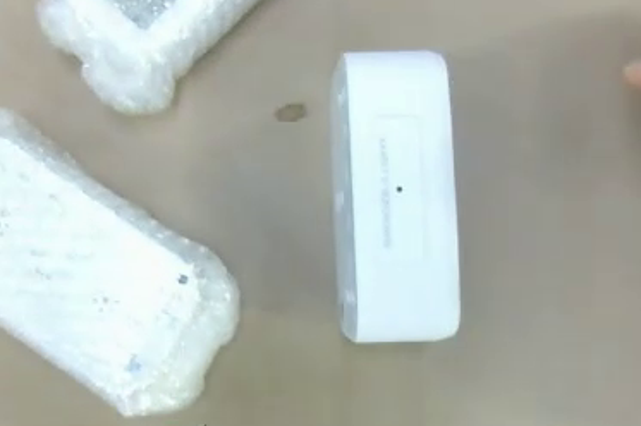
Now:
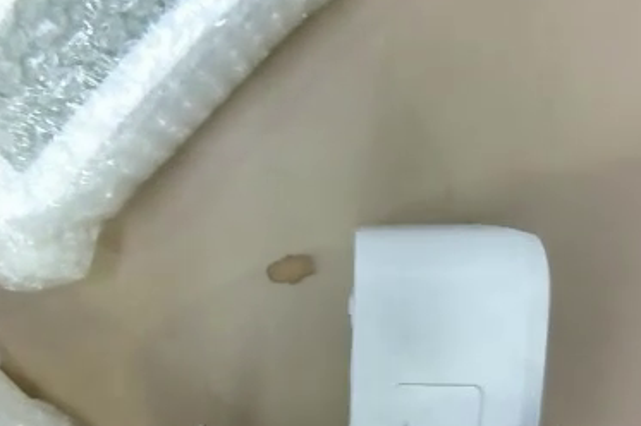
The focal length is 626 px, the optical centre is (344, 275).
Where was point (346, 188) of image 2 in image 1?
[320, 64]
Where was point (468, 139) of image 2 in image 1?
[391, 37]
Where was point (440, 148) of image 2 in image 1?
[375, 41]
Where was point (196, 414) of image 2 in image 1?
[229, 210]
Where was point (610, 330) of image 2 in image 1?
[491, 150]
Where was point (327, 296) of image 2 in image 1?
[312, 127]
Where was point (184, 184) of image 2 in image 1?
[220, 63]
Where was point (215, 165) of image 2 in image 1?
[240, 52]
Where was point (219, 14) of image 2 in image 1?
out of view
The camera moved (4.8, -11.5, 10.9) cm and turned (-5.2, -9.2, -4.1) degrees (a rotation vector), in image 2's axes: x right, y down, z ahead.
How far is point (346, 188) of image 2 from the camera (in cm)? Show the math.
Same point in image 1: (320, 64)
Lens distortion: too large to triangulate
Depth by eye: about 20.7 cm
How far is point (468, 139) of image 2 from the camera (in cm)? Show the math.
Same point in image 1: (391, 37)
Lens distortion: too large to triangulate
Depth by eye: about 20.6 cm
